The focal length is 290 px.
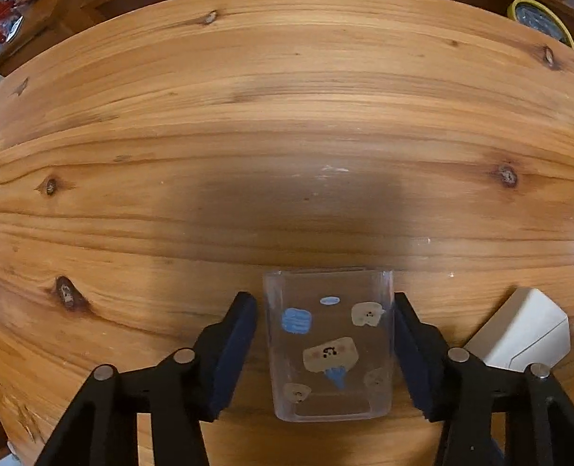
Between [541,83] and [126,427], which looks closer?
[126,427]

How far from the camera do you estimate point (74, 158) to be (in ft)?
0.457

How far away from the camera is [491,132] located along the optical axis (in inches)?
4.51

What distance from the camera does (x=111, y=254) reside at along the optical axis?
0.134 meters

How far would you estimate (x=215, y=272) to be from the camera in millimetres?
127

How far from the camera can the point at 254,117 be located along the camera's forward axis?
5.02 inches

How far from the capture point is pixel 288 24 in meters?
0.128

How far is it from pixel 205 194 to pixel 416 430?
157 mm

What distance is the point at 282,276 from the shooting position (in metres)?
0.115

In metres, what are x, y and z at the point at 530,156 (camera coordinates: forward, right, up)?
(0.111, 0.130, 0.041)

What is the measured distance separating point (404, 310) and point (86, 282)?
0.532 ft

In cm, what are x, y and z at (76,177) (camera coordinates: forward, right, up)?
(13.9, -12.8, 3.1)

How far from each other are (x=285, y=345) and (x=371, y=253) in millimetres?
53

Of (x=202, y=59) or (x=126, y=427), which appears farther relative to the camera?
(x=202, y=59)

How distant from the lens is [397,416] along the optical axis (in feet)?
0.378

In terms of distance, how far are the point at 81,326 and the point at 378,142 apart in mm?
191
